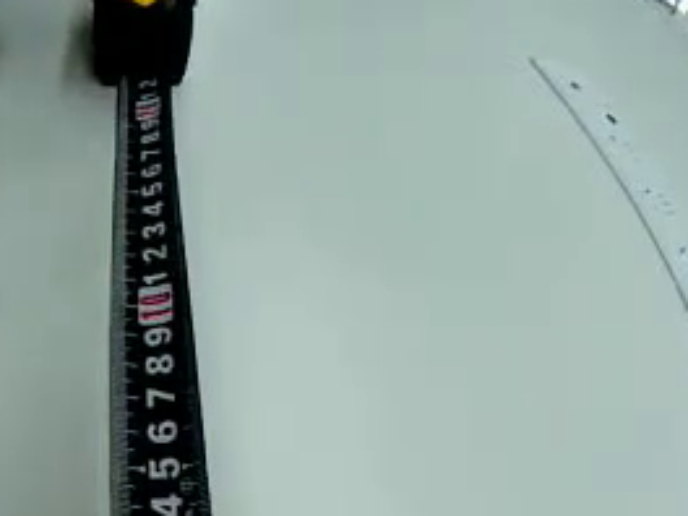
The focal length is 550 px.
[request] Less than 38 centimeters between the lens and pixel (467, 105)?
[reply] yep
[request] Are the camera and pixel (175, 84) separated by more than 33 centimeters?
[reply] nope
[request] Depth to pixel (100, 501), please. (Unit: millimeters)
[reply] 124 millimeters, roughly.
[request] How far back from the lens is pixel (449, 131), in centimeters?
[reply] Maybe 27.1 centimeters.
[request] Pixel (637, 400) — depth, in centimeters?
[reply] It's roughly 20.3 centimeters from the lens.
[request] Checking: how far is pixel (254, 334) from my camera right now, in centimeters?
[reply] Looks like 16.9 centimeters.
